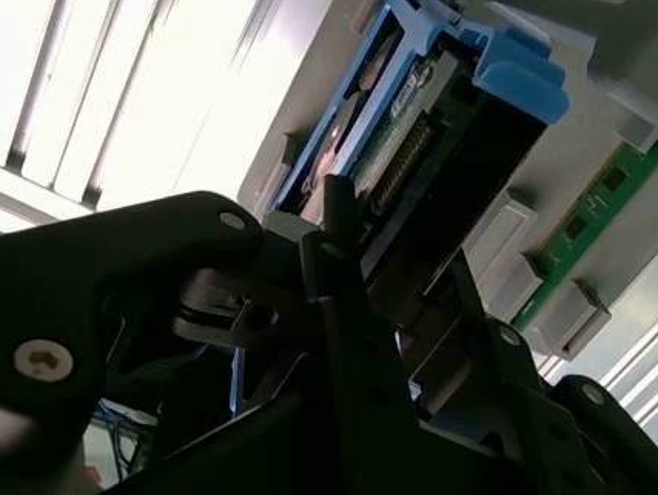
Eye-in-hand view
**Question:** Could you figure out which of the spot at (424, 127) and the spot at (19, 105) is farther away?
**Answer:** The spot at (19, 105).

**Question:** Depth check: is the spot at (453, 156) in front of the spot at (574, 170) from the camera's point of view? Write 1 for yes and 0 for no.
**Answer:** 1

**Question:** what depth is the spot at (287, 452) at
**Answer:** 0.076 m.

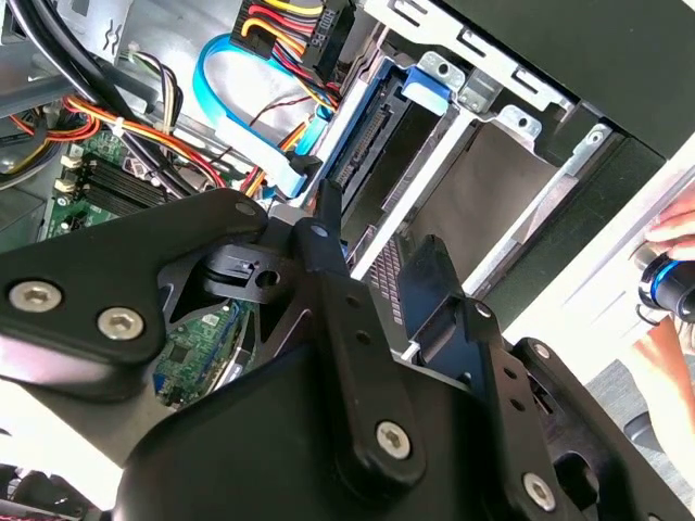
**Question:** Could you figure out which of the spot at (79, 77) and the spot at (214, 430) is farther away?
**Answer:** The spot at (79, 77).

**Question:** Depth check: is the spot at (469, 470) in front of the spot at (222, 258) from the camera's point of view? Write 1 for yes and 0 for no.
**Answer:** 1

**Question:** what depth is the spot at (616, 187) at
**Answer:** 0.151 m.

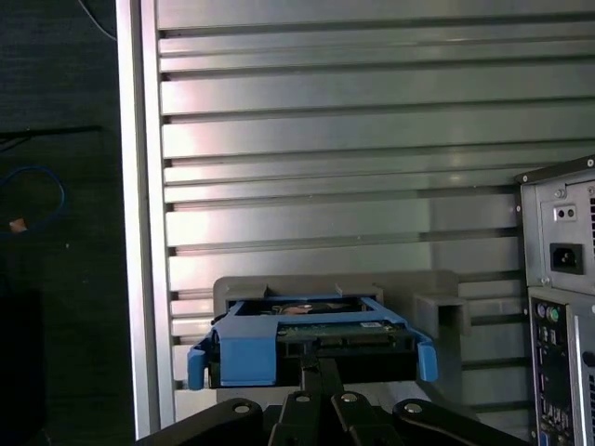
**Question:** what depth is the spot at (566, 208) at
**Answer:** 0.295 m.

